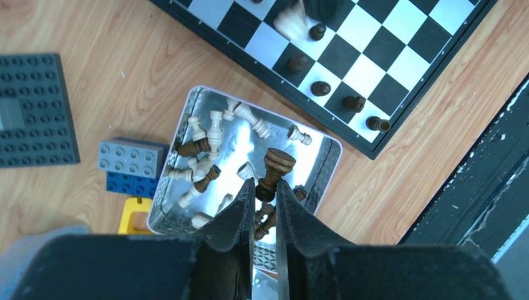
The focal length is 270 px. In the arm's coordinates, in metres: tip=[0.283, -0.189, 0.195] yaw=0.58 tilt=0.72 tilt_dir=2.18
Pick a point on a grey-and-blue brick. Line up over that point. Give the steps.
Grey-and-blue brick: pixel (131, 165)
Spot straight below the gripper: (269, 142)
Offset right in the image ≈ -0.149 m
Offset up in the image ≈ -0.023 m
Image right, in the arm's axes = (cos(yaw), sin(yaw)) = (cos(0.58), sin(0.58)) = (0.836, 0.548)
Image up, in the arm's axes = (-sin(yaw), cos(yaw)) = (-0.548, 0.836)
Move = offset right · image right + offset up · image up = -0.149 · (0.836, 0.548) + (-0.023) · (-0.548, 0.836) = (-0.112, -0.101) m
Target = tip + move = (0.283, -0.189) + (-0.112, -0.101) = (0.171, -0.290) m
Length of the move = √((-0.112)² + (-0.101)²) = 0.151 m
Lined up before the move (within 0.02 m)? 0.151 ≥ 0.02, so no
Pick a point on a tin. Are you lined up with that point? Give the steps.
Tin: pixel (322, 174)
Spot straight below the gripper: (269, 142)
Offset right in the image ≈ 0.063 m
Offset up in the image ≈ -0.037 m
Image right, in the arm's axes = (cos(yaw), sin(yaw)) = (cos(0.58), sin(0.58)) = (0.836, 0.548)
Image up, in the arm's axes = (-sin(yaw), cos(yaw)) = (-0.548, 0.836)
Move = offset right · image right + offset up · image up = 0.063 · (0.836, 0.548) + (-0.037) · (-0.548, 0.836) = (0.073, 0.004) m
Target = tip + move = (0.283, -0.189) + (0.073, 0.004) = (0.356, -0.185) m
Length of the move = √(0.073² + 0.004²) = 0.073 m
Lined up (within 0.02 m)? 0.073 ≥ 0.02, so no
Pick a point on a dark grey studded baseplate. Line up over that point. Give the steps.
Dark grey studded baseplate: pixel (34, 109)
Spot straight below the gripper: (269, 142)
Offset right in the image ≈ -0.272 m
Offset up in the image ≈ 0.034 m
Image right, in the arm's axes = (cos(yaw), sin(yaw)) = (cos(0.58), sin(0.58)) = (0.836, 0.548)
Image up, in the arm's axes = (-sin(yaw), cos(yaw)) = (-0.548, 0.836)
Move = offset right · image right + offset up · image up = -0.272 · (0.836, 0.548) + 0.034 · (-0.548, 0.836) = (-0.246, -0.121) m
Target = tip + move = (0.283, -0.189) + (-0.246, -0.121) = (0.037, -0.310) m
Length of the move = √((-0.246)² + (-0.121)²) = 0.274 m
Lined up before the move (within 0.02 m)? 0.274 ≥ 0.02, so no
